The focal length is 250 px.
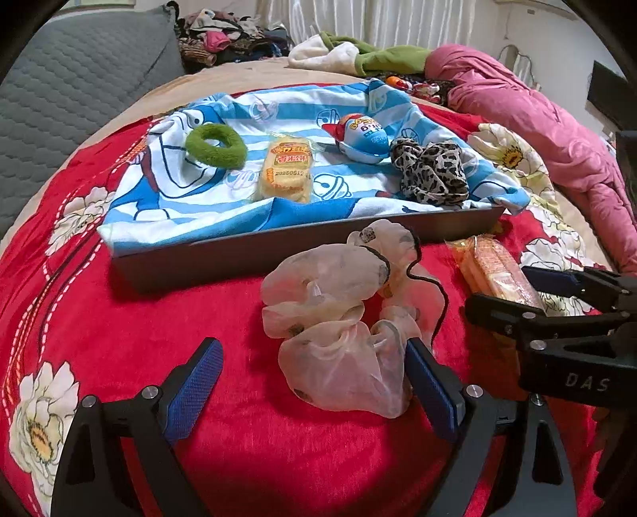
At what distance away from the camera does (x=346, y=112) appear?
28.0cm

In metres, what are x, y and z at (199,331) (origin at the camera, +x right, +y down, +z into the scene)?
(-0.063, 0.033, 0.121)

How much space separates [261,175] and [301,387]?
5.71 inches

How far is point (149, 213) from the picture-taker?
0.142m

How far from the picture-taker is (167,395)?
0.215 feet

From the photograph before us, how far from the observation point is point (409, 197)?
0.596 ft

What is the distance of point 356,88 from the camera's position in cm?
27.0

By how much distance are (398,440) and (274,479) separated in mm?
57

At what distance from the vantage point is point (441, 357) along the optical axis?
4.48 inches

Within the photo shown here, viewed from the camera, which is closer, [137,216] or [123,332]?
[123,332]

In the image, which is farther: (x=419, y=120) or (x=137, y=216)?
(x=419, y=120)

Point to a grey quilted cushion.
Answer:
[60, 92]

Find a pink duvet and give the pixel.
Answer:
(557, 131)

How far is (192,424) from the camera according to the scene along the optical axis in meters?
0.070

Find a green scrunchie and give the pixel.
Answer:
(215, 145)

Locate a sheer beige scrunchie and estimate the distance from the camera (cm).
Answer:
(346, 318), 9.6 cm

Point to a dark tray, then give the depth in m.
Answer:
[255,255], 0.137 m

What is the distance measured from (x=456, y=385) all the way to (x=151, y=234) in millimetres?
156

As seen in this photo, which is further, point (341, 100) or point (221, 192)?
point (341, 100)

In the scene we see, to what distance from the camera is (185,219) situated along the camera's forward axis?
0.435ft

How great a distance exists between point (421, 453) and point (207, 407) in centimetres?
10.2

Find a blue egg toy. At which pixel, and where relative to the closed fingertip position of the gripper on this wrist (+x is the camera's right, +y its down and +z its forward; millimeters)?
[364,133], offset (46, -161, 66)

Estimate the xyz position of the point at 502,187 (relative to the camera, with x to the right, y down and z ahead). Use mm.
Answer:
(164, -74, 160)
